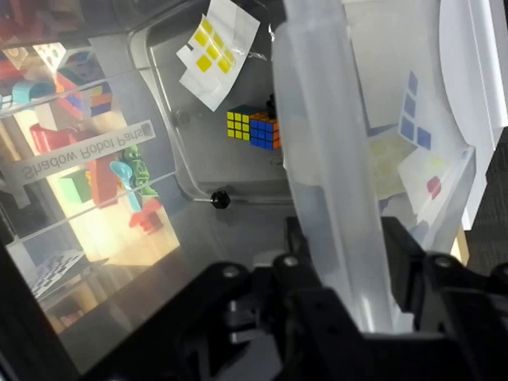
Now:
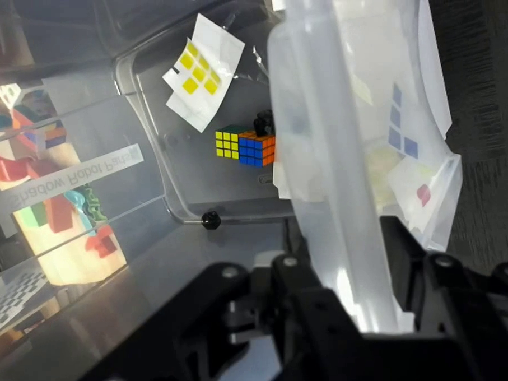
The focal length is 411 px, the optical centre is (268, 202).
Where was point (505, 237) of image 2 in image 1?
out of view
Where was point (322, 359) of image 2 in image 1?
on the gripper
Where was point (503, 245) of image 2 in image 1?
out of view
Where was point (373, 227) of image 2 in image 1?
moved
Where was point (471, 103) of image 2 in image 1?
out of view
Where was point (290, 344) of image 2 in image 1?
on the gripper
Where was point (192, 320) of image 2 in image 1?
on the gripper
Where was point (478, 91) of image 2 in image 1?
out of view
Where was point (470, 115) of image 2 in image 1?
out of view
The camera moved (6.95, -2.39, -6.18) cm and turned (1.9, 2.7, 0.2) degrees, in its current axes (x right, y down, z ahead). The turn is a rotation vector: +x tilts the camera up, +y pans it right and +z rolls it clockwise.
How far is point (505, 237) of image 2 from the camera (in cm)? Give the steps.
Match in image 1: out of view, so can't triangulate
Depth by eye ≈ 129.3 cm
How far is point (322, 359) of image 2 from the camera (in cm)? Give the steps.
Match in image 1: it moves with the camera, so can't triangulate
Depth by eye ≈ 7.8 cm
